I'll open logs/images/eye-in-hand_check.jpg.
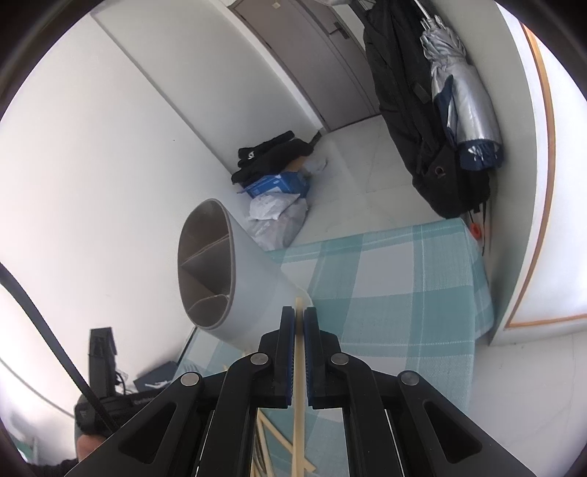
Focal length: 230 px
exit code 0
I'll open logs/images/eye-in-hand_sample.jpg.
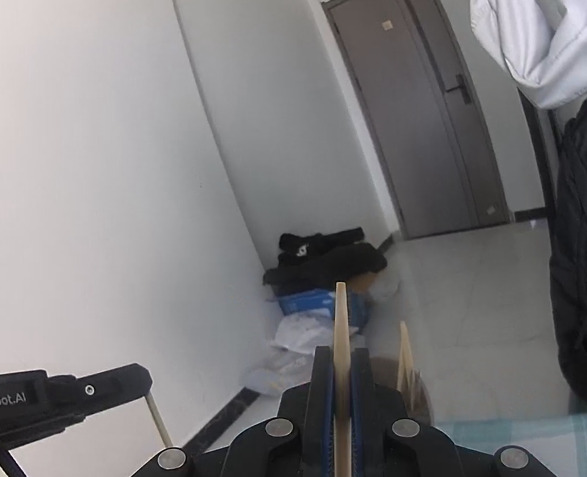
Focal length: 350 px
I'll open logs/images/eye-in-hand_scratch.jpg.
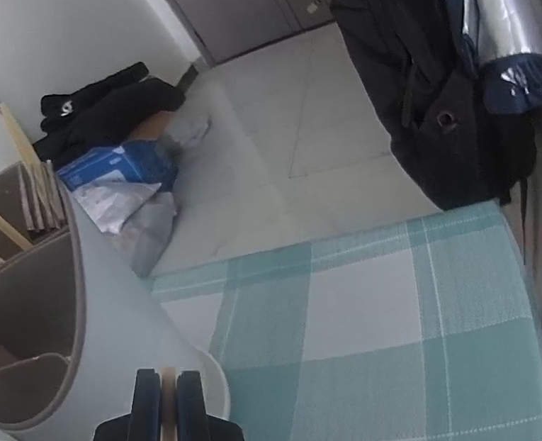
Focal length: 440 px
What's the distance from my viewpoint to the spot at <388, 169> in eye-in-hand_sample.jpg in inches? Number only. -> 98.2
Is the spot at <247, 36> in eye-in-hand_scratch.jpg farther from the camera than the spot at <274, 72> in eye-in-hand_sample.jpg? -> Yes.
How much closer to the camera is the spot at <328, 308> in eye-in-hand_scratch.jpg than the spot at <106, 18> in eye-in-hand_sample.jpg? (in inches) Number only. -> 29.4
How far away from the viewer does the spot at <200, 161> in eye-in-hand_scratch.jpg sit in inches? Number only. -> 61.1
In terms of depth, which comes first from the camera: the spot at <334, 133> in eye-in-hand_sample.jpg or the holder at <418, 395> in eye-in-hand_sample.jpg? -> holder at <418, 395> in eye-in-hand_sample.jpg
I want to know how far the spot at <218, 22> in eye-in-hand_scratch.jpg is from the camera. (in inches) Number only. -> 91.1
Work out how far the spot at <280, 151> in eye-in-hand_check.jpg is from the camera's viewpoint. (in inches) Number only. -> 49.8
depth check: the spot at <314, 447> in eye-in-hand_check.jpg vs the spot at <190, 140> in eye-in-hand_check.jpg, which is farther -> spot at <190, 140> in eye-in-hand_check.jpg
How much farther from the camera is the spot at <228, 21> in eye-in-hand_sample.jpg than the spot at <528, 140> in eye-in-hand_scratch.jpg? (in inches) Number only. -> 47.8
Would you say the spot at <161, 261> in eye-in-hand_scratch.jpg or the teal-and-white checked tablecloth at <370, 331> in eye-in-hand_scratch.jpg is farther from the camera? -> spot at <161, 261> in eye-in-hand_scratch.jpg
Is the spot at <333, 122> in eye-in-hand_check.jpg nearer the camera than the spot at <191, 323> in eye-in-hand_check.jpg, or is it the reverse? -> spot at <191, 323> in eye-in-hand_check.jpg
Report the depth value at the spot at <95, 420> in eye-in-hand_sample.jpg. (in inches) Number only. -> 32.1
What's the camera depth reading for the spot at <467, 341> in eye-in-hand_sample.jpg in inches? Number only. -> 43.7
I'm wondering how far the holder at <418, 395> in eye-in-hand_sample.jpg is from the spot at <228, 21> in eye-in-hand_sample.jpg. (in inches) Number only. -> 75.2
